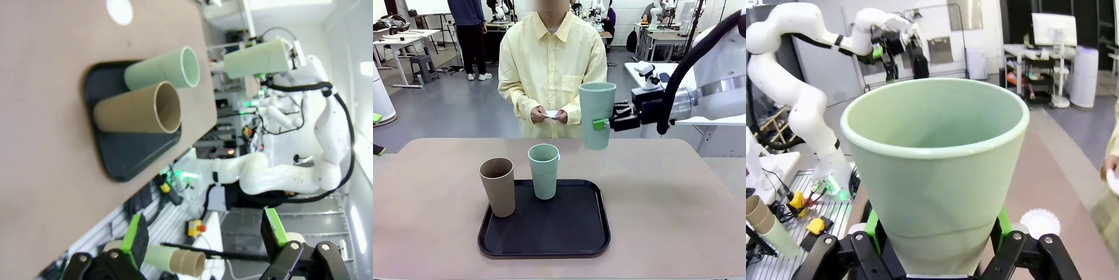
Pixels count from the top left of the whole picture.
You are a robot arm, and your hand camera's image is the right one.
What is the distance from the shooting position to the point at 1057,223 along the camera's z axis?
395 mm

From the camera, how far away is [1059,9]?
3076mm

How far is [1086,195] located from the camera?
4.472ft

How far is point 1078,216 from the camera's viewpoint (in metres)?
0.39

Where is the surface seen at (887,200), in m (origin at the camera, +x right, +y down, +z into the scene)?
(-0.018, 0.020, 0.077)

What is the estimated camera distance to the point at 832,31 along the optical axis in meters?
3.30

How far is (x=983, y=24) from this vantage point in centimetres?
338.4

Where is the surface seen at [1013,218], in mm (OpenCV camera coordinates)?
(178, 160, 429)

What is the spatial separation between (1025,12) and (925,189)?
444.0 centimetres

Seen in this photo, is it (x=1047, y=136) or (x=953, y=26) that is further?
(x=953, y=26)

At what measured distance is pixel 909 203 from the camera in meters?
0.07

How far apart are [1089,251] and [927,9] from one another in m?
3.97

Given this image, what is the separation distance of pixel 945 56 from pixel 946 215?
407.1cm

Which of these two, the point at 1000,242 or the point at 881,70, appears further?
the point at 881,70

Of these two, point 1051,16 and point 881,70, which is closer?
point 1051,16

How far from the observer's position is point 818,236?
605 millimetres

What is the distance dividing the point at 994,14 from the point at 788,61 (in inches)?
188.76
